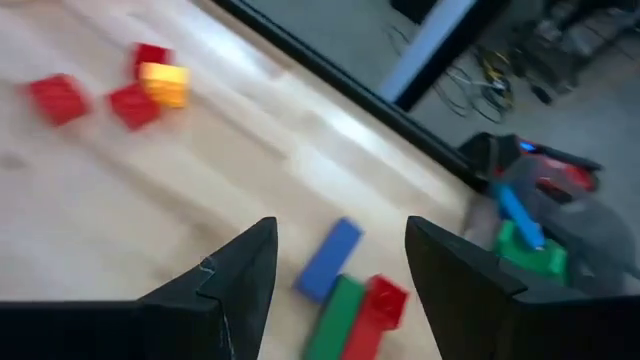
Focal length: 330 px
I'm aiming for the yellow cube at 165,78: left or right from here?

left

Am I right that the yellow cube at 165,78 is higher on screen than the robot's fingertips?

yes

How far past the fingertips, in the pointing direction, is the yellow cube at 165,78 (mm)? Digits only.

198

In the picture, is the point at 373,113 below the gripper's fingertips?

no

